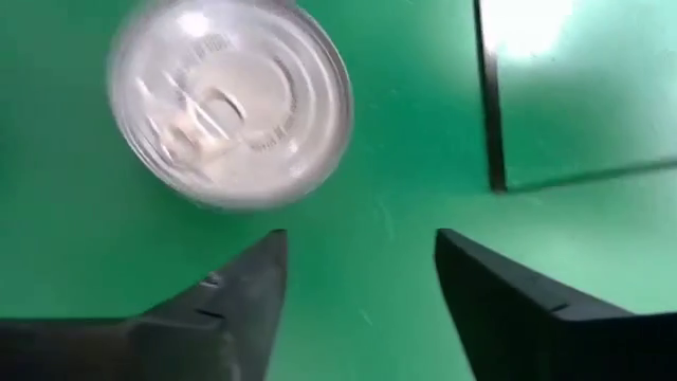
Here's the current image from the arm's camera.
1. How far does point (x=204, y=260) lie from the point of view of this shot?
0.146 m
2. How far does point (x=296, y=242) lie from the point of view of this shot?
0.161 m
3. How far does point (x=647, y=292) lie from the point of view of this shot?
0.241 m
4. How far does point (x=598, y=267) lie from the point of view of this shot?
0.228 m
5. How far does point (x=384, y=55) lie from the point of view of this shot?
0.193 m
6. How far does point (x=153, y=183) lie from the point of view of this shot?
0.144 m
